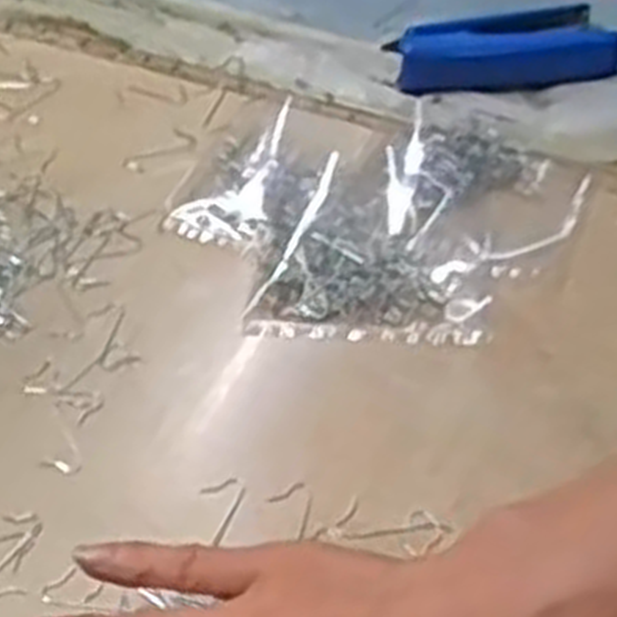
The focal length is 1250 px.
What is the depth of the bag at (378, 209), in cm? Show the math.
Opposite edges: (173, 206), (555, 253)
True span ≈ 16.8 cm
Span in pixels = √((555 - 173)² + (253 - 206)²) = 385 px
Distance = focal length · true span / span in pixels = 1250 · 16.8 / 385 = 54.5 cm
